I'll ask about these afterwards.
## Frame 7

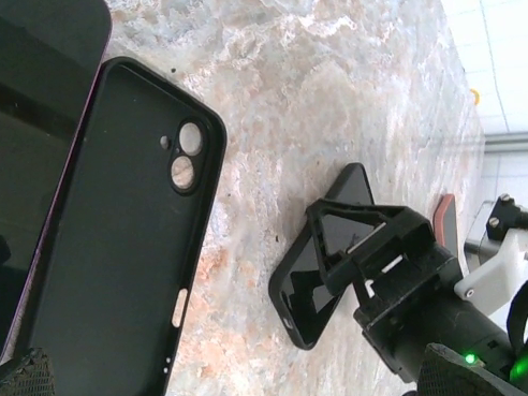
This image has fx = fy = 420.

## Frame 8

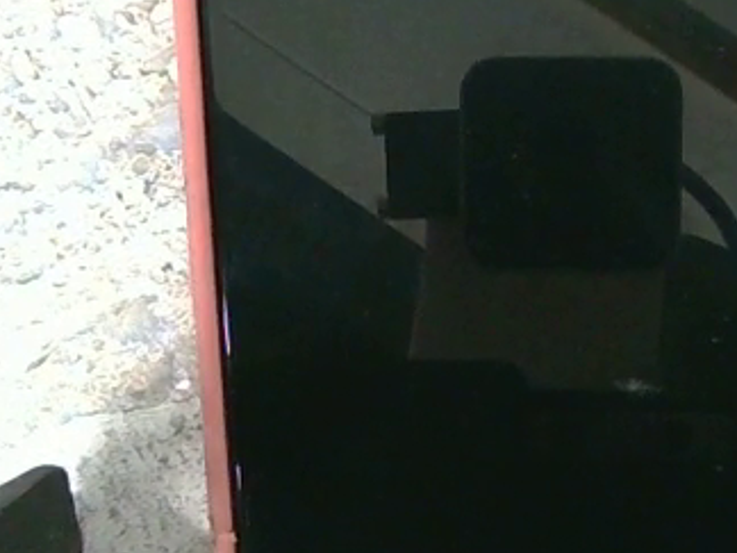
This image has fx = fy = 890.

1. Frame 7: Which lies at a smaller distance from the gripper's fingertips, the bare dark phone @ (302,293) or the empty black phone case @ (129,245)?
the empty black phone case
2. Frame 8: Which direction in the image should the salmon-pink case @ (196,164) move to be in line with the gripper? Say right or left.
right
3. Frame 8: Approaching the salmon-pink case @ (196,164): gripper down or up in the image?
up
